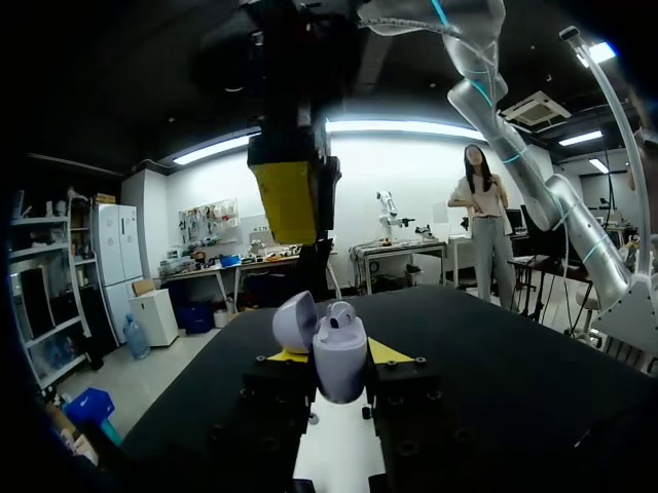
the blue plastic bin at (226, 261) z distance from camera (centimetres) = 253.2
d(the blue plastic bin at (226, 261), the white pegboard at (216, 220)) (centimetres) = 85.9
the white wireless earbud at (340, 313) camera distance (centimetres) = 10.9
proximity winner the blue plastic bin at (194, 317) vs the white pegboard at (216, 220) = blue plastic bin
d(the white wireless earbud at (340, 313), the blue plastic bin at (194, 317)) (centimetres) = 280.6
